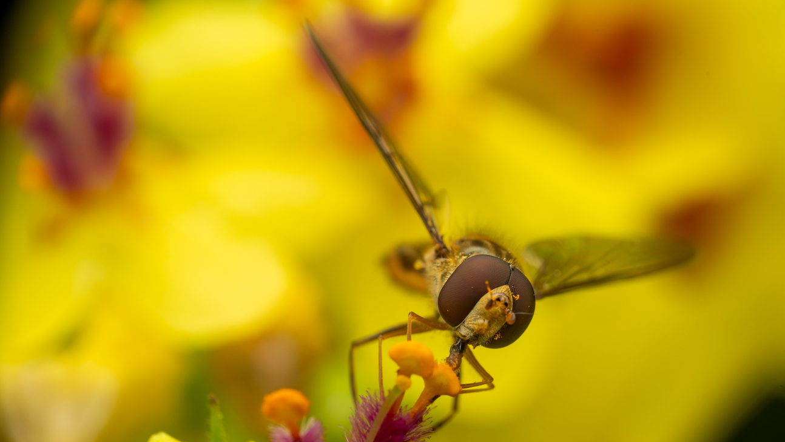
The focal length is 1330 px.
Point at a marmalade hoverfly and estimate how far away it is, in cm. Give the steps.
Position in the image: (489, 266)
Endpoints: (314, 47), (680, 263)
Size in the image = sqrt((680 - 314)^2 + (263 - 47)^2) = 425 px
Actual size ≈ 1.2 cm
Distance from the camera = focal length * actual size / size in the image = 1330 * 1.2 / 425 = 3.8 cm
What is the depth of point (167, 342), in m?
0.05
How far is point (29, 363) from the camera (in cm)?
4.6
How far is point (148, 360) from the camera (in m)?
0.05
